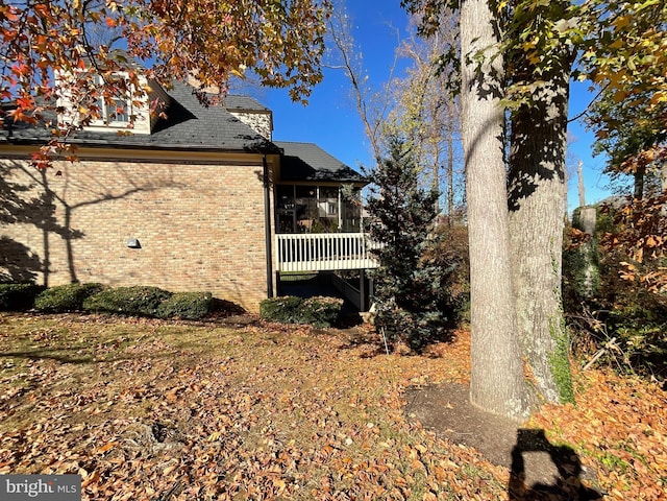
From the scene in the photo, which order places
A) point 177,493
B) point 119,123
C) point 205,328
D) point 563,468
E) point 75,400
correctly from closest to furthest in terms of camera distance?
point 177,493, point 563,468, point 75,400, point 205,328, point 119,123

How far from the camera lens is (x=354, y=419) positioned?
11.2 ft

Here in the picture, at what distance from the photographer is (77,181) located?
8.10m

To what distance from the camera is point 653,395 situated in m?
4.31

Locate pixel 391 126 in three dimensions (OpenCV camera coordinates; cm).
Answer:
(295, -630, 1409)

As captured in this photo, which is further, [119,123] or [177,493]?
[119,123]

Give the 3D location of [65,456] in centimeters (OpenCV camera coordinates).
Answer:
(-246, 188, 253)

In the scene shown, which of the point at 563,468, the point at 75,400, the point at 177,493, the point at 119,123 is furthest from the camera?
the point at 119,123

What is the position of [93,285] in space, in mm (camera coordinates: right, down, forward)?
(-6870, 998, 7902)

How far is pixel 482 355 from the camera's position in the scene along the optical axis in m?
3.40

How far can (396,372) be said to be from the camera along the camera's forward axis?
506 cm

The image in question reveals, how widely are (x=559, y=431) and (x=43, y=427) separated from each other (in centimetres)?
567

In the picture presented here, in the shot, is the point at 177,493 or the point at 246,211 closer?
the point at 177,493

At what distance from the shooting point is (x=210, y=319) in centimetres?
789

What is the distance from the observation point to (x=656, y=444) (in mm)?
3201

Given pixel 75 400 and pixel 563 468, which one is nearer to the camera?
pixel 563 468

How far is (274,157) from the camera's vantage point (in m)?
9.12

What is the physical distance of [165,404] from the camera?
349cm

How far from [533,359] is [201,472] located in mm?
4078

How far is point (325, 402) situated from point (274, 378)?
3.47ft

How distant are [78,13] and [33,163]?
2.86 metres

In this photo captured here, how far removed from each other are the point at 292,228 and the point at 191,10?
23.2 feet

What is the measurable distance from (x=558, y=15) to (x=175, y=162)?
9.26 m
